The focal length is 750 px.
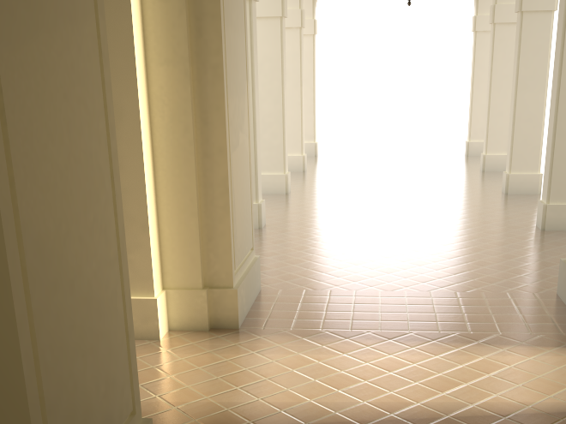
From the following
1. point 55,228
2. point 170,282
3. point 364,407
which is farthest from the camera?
point 170,282

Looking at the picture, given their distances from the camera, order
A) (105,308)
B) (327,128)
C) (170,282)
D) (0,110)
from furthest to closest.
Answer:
1. (327,128)
2. (170,282)
3. (105,308)
4. (0,110)

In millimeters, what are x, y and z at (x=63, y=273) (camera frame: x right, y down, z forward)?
(-1025, 290, 3523)

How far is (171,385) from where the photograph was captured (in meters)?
6.22

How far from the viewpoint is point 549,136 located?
1226cm

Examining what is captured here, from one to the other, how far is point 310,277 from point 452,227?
3.97 meters

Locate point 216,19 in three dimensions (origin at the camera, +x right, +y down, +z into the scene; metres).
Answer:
(-0.60, -1.72, 7.21)

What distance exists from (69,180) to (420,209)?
11.3 metres

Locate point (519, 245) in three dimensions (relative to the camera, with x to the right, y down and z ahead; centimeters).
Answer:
(353, 50, 1120)

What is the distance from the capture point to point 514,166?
15900mm

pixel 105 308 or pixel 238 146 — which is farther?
pixel 238 146

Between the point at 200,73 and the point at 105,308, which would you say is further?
the point at 200,73

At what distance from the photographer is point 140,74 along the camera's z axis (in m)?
7.08

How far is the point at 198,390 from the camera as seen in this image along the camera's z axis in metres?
6.11

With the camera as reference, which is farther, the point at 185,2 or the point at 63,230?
the point at 185,2

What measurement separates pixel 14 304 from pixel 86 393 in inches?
34.8

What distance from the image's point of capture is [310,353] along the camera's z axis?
691 centimetres

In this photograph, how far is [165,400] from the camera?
19.4 ft

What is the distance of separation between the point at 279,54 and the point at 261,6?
0.97 m

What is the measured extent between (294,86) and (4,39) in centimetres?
1715

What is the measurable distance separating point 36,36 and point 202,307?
4544 mm

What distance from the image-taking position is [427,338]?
7.23m

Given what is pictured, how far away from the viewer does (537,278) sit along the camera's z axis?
9333 mm
